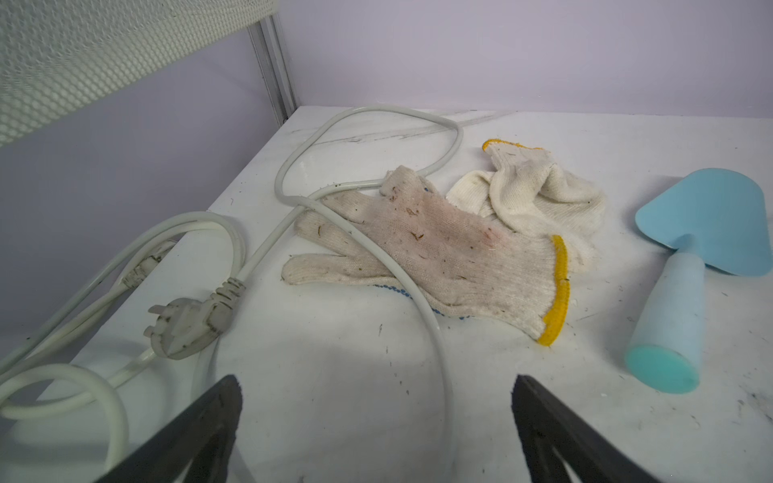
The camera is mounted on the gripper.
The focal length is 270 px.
How far forward, along the gripper's axis, is the glove at pixel 484,270 from the tips of the jaws? The glove at pixel 484,270 is 0.097m ahead.
how far left-right is the glove at pixel 484,270 relative to the hand About 0.075m right.
